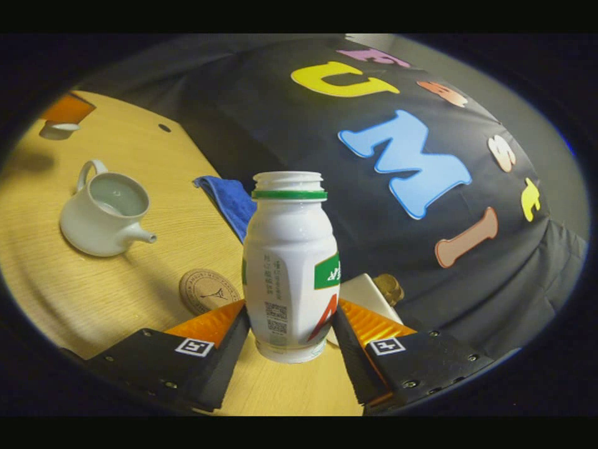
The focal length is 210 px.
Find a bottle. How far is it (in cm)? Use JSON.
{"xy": [292, 266], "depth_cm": 9.5}
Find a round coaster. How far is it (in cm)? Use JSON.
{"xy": [209, 291], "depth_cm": 19.4}
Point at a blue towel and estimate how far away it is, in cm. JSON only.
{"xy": [225, 191], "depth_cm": 35.6}
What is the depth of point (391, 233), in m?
0.471
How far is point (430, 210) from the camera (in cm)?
43.3
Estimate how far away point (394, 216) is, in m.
0.461
